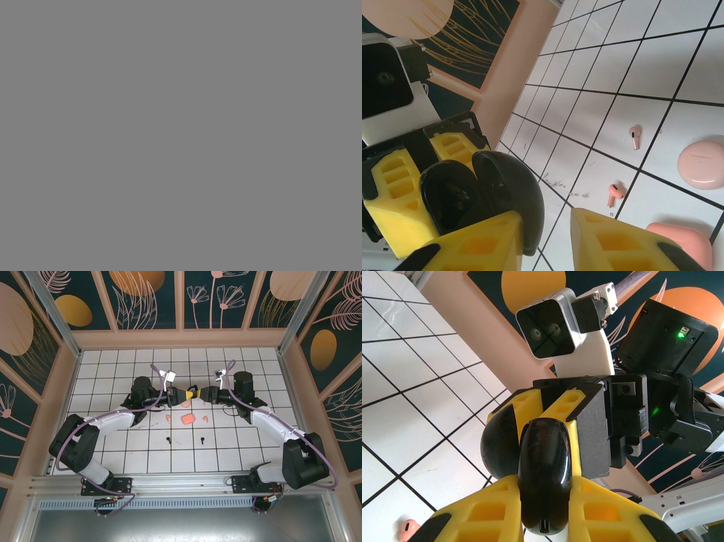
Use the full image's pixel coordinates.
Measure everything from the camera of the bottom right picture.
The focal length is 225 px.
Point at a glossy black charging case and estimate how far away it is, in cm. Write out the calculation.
Position in the image: (543, 480)
Edges: (518, 476), (572, 476)
Size in the image = 572 - 518 = 54 px
Actual size ~ 1.8 cm
Distance from the camera = focal length * actual size / size in the image = 225 * 1.8 / 54 = 7.5 cm
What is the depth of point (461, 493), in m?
0.323
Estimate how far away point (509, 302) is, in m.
0.624
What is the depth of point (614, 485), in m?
0.753
